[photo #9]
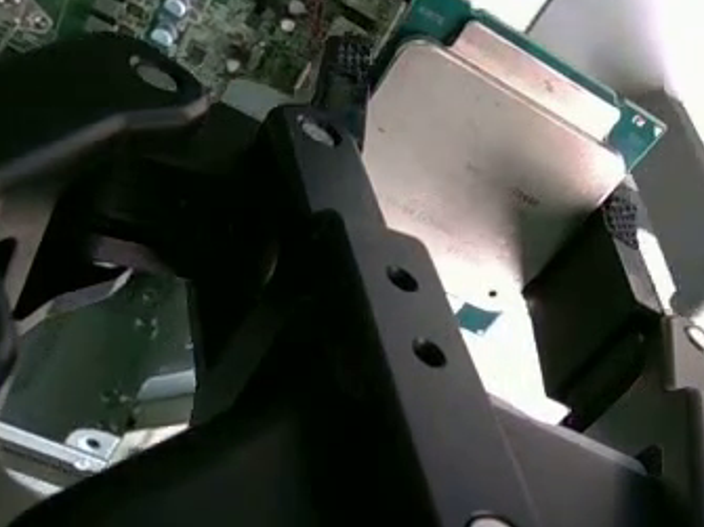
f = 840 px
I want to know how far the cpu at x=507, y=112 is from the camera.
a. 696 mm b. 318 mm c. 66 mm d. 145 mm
d
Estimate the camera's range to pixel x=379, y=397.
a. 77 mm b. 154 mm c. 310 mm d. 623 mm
a
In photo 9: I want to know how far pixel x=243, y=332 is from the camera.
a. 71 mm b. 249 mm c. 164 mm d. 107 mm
d
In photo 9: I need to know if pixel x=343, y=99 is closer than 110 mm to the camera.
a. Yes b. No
b
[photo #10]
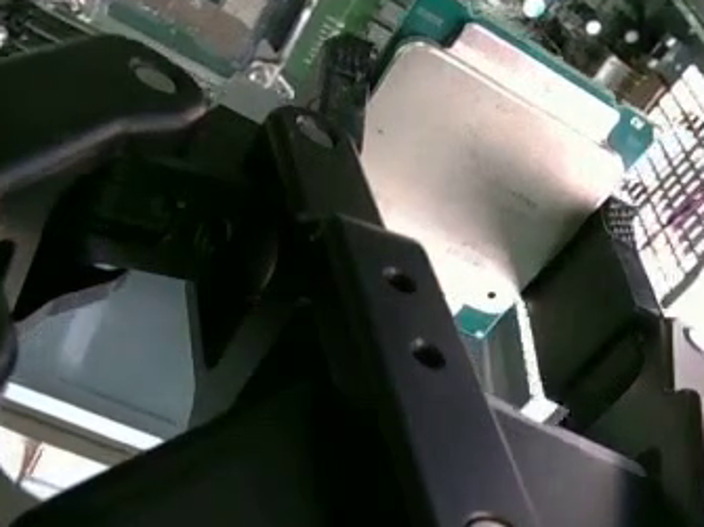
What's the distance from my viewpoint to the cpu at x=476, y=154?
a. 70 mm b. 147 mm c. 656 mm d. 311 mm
b
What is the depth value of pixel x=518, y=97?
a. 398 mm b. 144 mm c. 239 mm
b
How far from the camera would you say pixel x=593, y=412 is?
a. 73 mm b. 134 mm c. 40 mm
b
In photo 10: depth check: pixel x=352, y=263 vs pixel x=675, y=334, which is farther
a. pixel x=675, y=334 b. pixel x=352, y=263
a
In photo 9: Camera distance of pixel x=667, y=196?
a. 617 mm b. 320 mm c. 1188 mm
b
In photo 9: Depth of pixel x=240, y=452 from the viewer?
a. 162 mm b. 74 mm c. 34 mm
b
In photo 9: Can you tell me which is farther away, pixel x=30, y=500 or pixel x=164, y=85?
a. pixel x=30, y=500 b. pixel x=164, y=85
b
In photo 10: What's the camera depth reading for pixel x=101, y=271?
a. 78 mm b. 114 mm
b
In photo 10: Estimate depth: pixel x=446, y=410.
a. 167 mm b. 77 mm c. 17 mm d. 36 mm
b
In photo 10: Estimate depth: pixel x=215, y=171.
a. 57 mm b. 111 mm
b
